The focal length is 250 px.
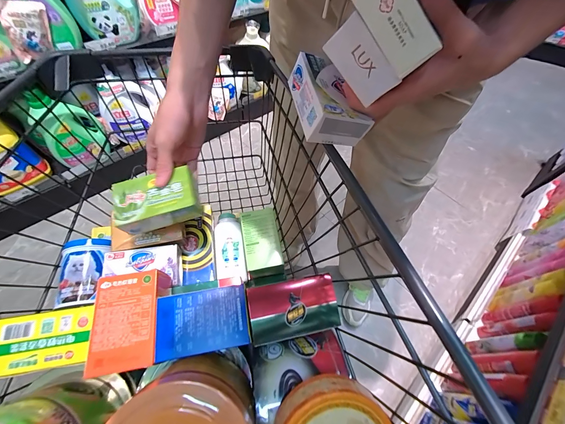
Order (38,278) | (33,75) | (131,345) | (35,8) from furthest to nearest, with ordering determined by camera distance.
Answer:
(38,278)
(35,8)
(33,75)
(131,345)

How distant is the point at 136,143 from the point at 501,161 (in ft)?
6.56

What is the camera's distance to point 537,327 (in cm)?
60.1

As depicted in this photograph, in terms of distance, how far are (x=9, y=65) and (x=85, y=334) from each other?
0.94m

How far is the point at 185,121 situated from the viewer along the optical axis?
315 millimetres

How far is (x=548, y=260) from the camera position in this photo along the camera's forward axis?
75.9 centimetres

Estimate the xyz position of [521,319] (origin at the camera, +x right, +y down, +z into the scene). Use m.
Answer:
(0.654, 0.295, 0.675)

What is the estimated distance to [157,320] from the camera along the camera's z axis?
0.27 metres

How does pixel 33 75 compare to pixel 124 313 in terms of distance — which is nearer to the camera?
pixel 124 313

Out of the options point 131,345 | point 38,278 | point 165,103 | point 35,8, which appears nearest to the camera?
point 131,345

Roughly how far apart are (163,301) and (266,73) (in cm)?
38.4

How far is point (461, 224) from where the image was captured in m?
1.20

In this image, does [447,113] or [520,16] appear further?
[447,113]

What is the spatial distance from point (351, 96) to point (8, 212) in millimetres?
1348

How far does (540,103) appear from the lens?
1.70 metres

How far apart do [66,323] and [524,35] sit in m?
0.55

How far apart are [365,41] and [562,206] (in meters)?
1.28

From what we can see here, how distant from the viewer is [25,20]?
70.6 centimetres

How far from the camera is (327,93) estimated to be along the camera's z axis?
246 millimetres

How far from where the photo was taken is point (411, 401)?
0.69 m

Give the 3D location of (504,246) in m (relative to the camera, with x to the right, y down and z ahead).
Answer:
(0.960, 0.150, 1.065)

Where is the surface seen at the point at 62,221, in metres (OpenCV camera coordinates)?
(-0.988, 0.040, 1.100)
